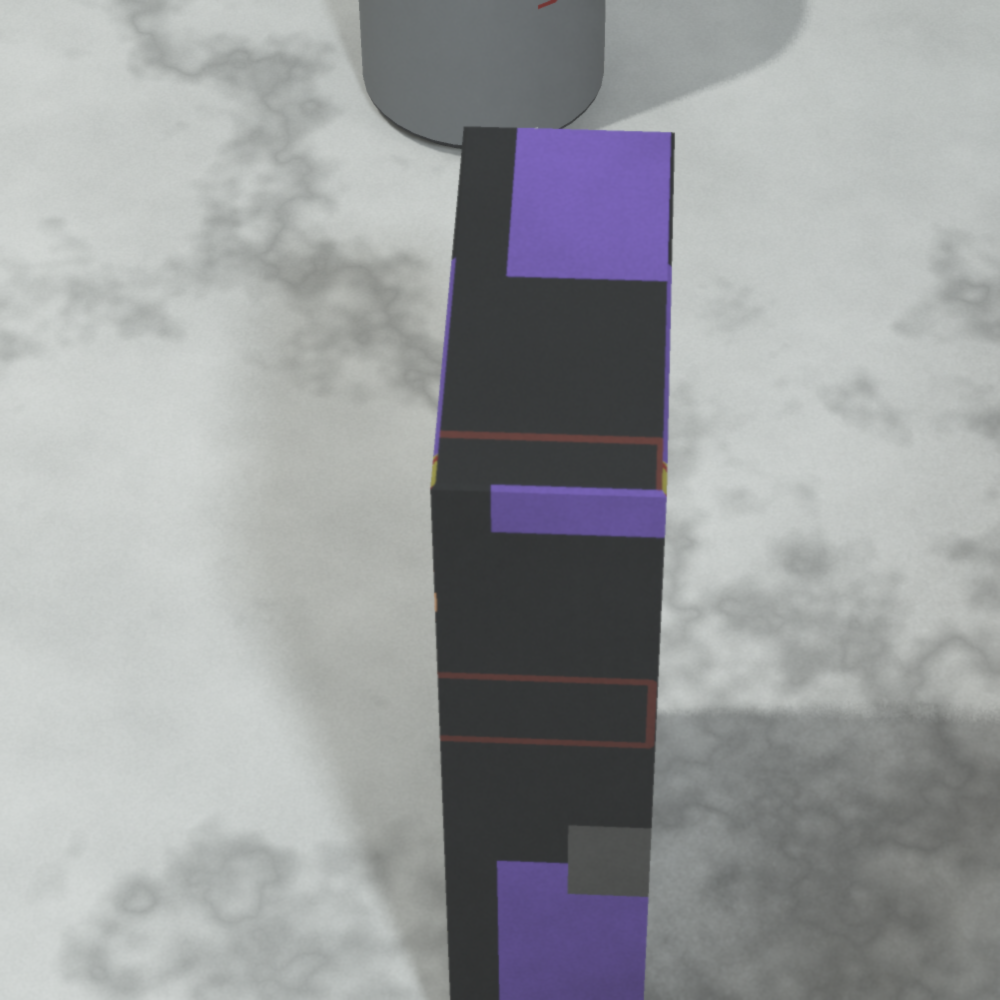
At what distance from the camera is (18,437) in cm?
75.4

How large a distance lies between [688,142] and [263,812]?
24.5 cm

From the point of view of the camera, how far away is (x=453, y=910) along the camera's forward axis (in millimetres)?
594

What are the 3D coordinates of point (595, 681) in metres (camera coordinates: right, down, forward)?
(0.017, 0.032, 0.539)

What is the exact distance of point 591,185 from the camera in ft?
1.81

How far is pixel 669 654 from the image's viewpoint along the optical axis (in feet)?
2.31

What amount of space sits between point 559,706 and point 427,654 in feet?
0.54

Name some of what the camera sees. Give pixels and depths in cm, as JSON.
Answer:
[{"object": "box", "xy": [552, 556], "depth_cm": 51.5}]

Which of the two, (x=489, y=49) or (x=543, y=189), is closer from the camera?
(x=543, y=189)

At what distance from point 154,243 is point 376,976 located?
23.6cm

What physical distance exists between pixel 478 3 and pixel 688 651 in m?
0.18

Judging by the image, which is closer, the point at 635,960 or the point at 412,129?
the point at 635,960

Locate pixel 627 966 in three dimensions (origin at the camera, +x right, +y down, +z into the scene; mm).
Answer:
(25, 92, 605)

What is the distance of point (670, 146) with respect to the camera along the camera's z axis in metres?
0.56

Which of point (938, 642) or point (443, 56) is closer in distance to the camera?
point (938, 642)

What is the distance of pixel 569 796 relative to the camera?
22.22 inches

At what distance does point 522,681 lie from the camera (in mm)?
540

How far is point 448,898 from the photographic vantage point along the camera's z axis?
1.938 ft
